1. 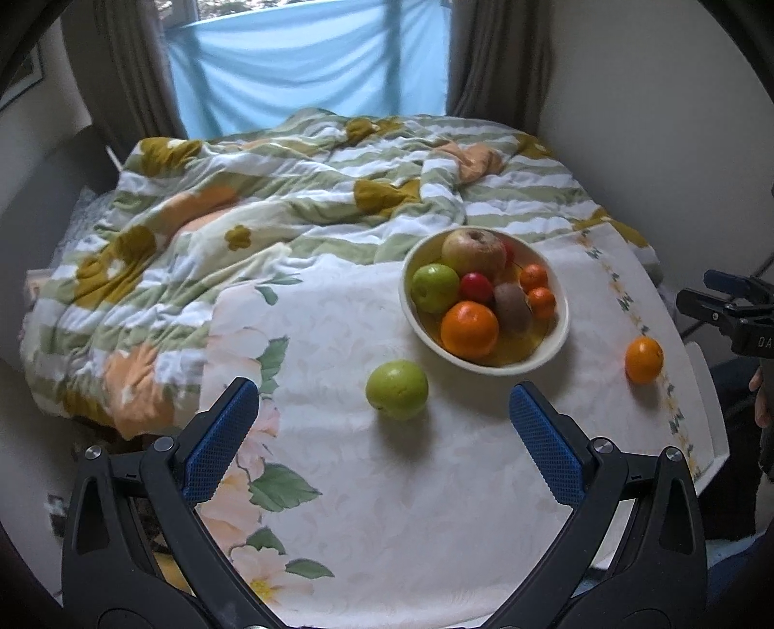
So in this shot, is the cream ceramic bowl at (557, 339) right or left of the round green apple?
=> Right.
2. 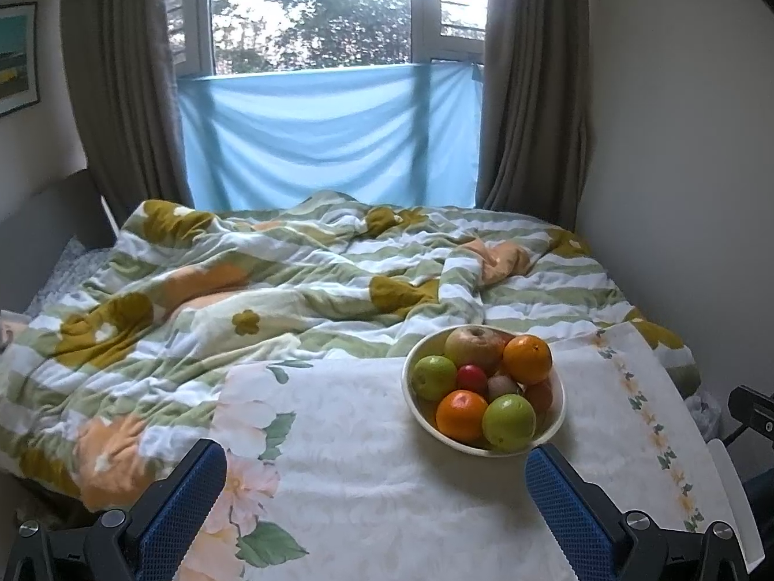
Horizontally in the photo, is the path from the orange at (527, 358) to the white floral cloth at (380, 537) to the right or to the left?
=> Left.
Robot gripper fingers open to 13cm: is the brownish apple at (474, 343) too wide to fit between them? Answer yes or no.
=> No.
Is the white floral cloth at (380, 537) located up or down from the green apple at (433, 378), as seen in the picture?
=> Down.
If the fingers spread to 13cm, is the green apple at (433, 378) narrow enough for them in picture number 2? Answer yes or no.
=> Yes.
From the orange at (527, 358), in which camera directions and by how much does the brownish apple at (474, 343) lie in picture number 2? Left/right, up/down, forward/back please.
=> Left by 5.5cm, up by 1.6cm and forward by 2.5cm.
